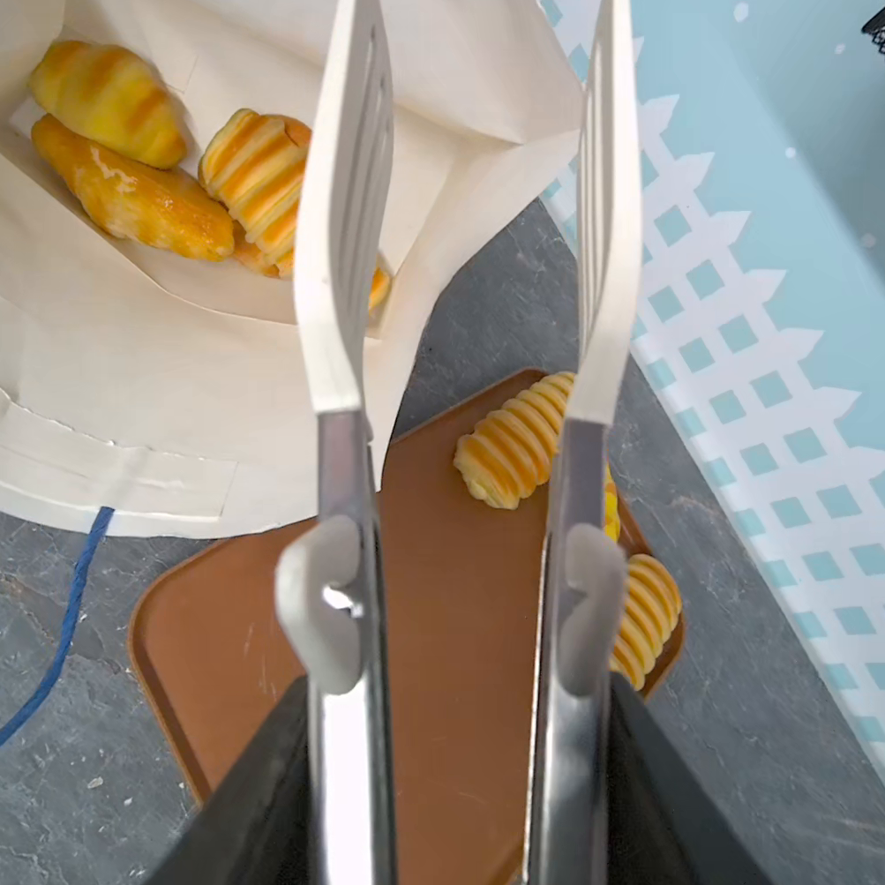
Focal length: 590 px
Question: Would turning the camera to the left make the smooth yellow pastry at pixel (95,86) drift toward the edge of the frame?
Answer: no

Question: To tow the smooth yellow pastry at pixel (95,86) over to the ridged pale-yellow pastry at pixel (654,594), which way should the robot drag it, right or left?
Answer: right

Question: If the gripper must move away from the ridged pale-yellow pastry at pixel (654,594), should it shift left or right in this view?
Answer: left

